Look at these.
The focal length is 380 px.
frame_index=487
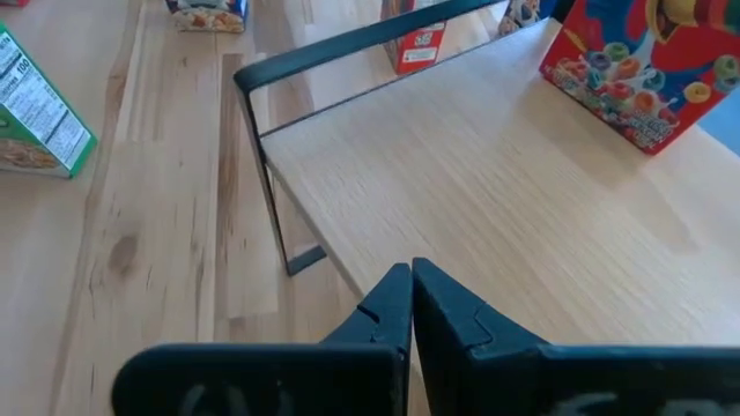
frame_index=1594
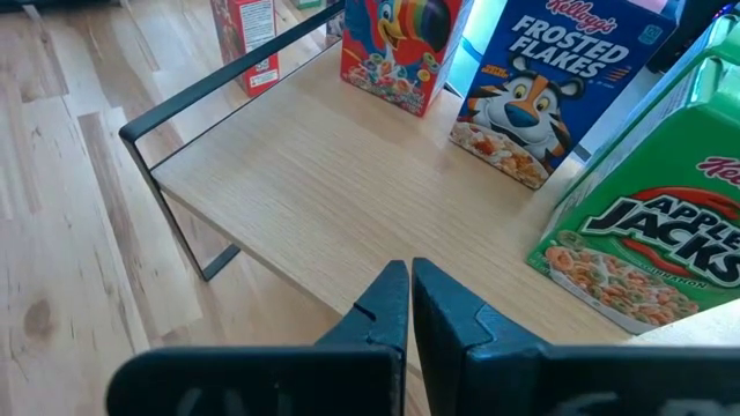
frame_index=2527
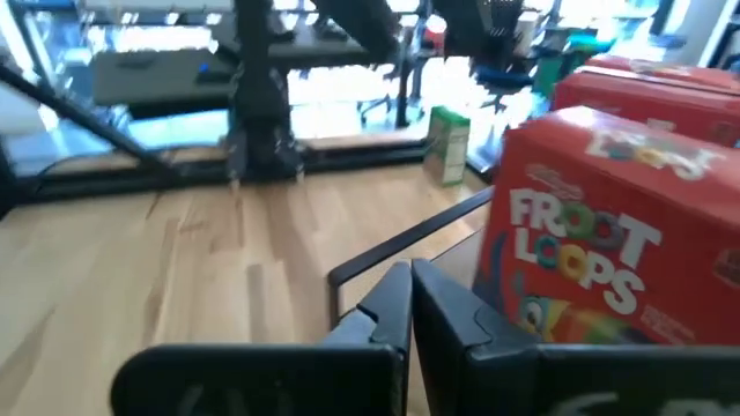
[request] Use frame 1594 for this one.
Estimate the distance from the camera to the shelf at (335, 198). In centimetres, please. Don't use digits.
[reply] Twenty-three centimetres.
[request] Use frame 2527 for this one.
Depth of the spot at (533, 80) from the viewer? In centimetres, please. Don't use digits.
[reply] Three hundred fifty centimetres.
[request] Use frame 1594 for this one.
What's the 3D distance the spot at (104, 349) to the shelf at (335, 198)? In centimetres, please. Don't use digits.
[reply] Twenty-three centimetres.
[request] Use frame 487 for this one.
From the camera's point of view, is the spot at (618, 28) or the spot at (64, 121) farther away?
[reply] The spot at (64, 121).
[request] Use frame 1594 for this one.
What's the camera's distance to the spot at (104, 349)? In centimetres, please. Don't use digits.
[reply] Twenty-nine centimetres.
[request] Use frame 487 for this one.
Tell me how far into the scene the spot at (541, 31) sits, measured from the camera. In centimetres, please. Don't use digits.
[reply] Twenty-two centimetres.
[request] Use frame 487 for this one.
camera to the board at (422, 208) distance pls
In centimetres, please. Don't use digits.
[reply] Fifteen centimetres.
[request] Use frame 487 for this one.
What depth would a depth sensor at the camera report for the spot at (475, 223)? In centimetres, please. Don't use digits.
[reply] Fifteen centimetres.
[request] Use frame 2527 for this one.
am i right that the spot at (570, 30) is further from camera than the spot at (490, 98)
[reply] Nope.
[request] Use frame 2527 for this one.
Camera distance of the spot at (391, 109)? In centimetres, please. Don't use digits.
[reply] Three hundred forty-three centimetres.
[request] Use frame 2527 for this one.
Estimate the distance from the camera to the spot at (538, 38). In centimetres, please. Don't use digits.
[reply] Two hundred seventy centimetres.
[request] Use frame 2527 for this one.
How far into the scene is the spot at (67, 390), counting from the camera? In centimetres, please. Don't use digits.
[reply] Thirty-one centimetres.
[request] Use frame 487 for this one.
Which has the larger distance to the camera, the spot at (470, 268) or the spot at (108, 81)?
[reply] The spot at (108, 81).
